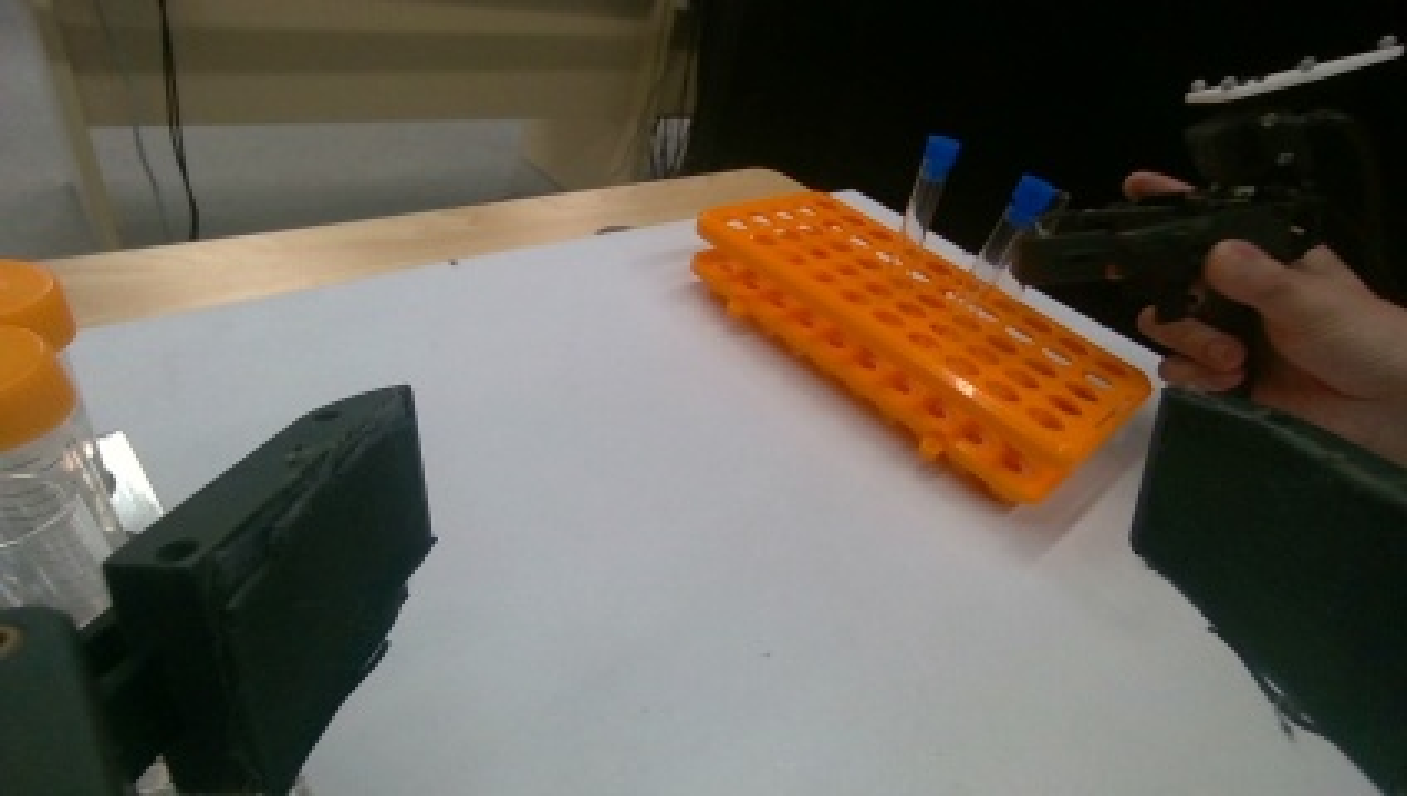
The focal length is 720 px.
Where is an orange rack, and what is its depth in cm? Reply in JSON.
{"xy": [1010, 393], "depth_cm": 33.9}
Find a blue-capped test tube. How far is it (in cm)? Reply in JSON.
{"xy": [940, 150], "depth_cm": 36.5}
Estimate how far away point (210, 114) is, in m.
1.273
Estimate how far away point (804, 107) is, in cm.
143.3
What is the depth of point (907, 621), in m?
0.278
